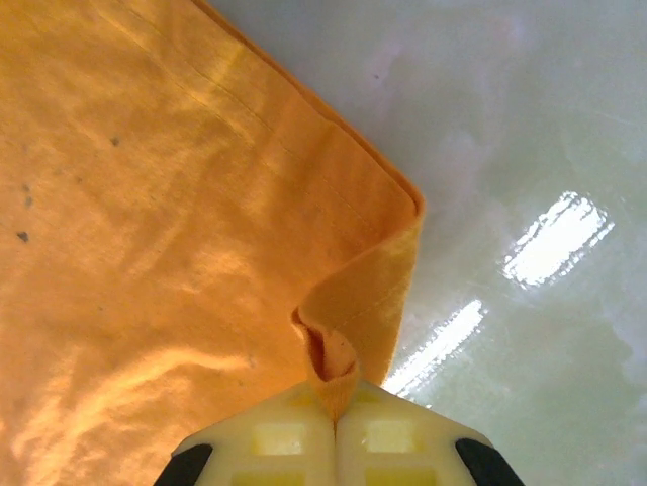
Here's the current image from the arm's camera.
Of pixel (186,397) and pixel (396,58), the more distant from the viewpoint is pixel (186,397).
In the real scene, pixel (87,368) and pixel (369,272) are separated by 121 millimeters, point to point.
The camera is separated from pixel (369,272) by 116 millimeters.
The straight-line distance between pixel (206,422) and pixel (337,352) is 91 millimeters.
